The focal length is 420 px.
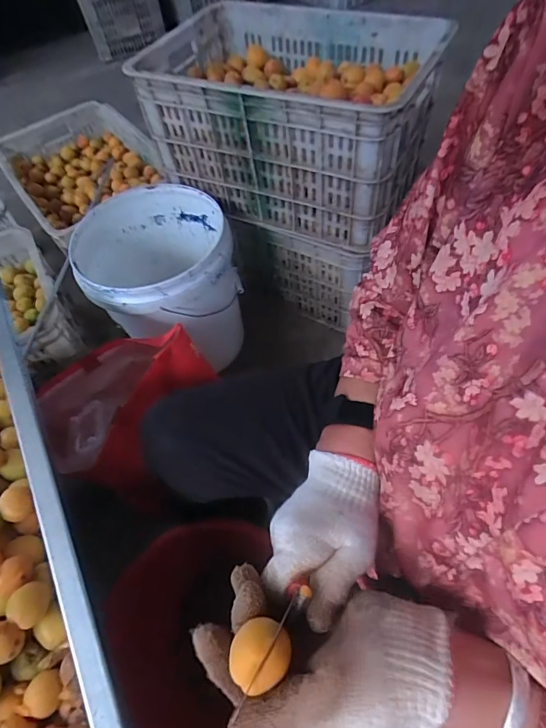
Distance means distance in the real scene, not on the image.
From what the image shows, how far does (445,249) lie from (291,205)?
64.6cm

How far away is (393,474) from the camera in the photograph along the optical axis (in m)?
0.290

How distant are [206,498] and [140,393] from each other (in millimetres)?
219

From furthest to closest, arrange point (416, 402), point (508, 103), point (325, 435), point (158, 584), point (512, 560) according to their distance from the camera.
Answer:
point (158, 584) → point (325, 435) → point (416, 402) → point (512, 560) → point (508, 103)

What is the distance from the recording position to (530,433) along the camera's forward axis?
0.682 feet

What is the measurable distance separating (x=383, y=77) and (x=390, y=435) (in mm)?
769

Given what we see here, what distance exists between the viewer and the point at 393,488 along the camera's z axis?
29.4 cm

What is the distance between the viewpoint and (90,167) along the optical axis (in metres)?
1.220

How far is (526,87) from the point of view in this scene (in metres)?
0.192

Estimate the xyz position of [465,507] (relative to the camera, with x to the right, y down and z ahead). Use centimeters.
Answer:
(11.5, 8.6, 24.6)

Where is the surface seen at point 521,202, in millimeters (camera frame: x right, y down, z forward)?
(121, -79, 202)

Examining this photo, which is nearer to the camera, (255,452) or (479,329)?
(479,329)

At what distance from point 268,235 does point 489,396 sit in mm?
773

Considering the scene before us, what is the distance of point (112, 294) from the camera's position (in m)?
0.755

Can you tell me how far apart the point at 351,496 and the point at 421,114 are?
0.743 m

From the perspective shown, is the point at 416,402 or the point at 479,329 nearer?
the point at 479,329

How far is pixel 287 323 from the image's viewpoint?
1093mm

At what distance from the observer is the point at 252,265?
1.042 meters

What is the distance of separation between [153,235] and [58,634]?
799 mm

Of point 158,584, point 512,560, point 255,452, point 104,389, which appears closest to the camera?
point 512,560

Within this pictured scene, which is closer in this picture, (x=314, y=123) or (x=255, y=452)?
(x=255, y=452)

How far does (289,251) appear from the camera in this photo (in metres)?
0.936

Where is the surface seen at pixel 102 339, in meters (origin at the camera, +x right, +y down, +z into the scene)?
(-0.469, -0.067, 1.160)
